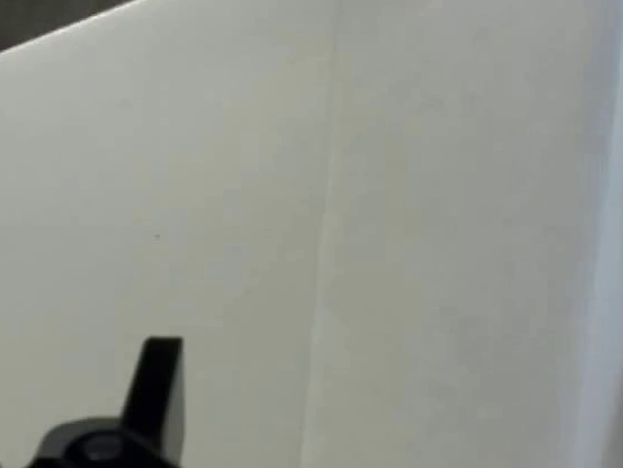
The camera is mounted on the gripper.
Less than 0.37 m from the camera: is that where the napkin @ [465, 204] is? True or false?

True.

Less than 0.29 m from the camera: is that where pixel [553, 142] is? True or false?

True.

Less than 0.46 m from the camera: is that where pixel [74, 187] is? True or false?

True.

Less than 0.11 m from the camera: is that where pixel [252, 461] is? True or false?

False.

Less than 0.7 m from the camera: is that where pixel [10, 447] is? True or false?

True.

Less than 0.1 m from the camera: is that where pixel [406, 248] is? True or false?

False.

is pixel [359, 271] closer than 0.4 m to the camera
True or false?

True.

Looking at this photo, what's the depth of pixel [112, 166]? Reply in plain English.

The photo places pixel [112, 166] at a depth of 0.285 m.

